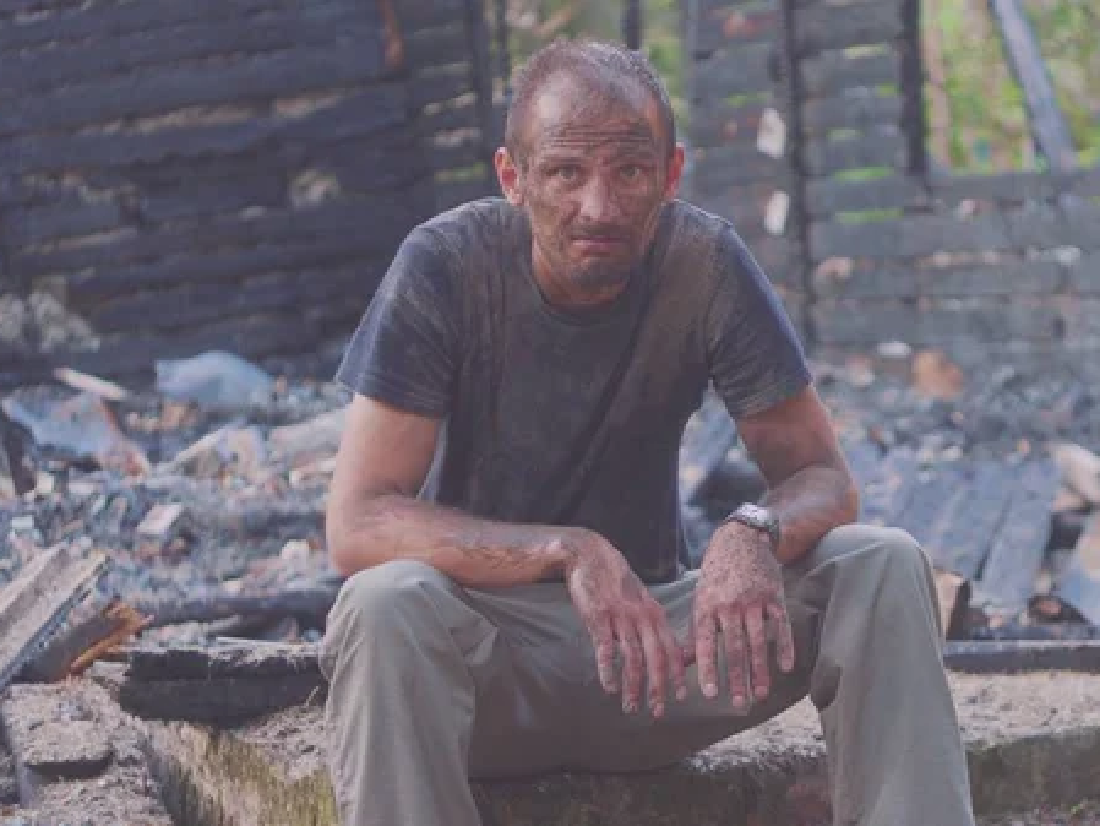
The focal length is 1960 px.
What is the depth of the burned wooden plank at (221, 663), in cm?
382.4
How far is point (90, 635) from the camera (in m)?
4.695
